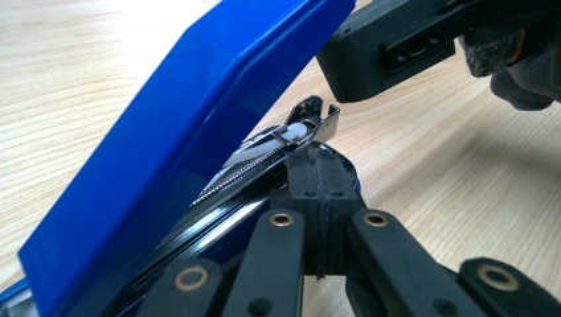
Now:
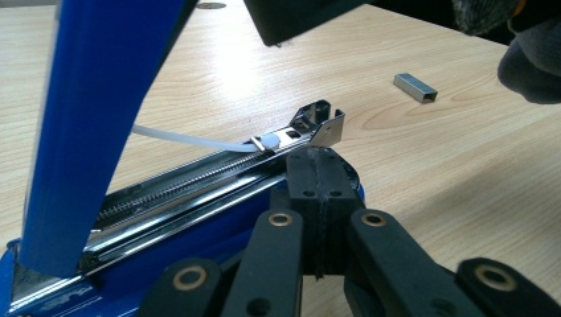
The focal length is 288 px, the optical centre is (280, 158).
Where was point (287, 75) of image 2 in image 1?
hidden
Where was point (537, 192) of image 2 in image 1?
[494, 158]
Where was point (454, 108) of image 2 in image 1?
[413, 87]
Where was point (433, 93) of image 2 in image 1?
hidden
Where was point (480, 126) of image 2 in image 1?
[438, 102]
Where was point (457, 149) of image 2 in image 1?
[424, 127]
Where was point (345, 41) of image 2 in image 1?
hidden
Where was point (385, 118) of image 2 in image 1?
hidden
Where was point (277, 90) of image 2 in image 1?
hidden
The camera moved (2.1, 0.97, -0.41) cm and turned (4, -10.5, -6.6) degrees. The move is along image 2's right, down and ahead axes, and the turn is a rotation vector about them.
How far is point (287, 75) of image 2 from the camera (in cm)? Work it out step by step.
Match in image 1: hidden, so can't triangulate
Estimated depth ≈ 24.6 cm
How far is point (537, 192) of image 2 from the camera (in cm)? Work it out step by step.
Match in image 1: (494, 158)
Lens distortion: small
Corrected for the turn = (494, 158) rotated by (-4, 10.5, 6.6) degrees = (589, 213)
Parallax in x = 589 - 537 = 52 px
Pixels from centre = 589 - 280 = 309 px
Depth = (focal length × move right - pixels from centre × move ahead) / parallax = (288 × 2.1 - 309 × (-0.41)) / 52 = (604.8 - (-126.69)) / 52 = 731.49 / 52 = 14.1 cm
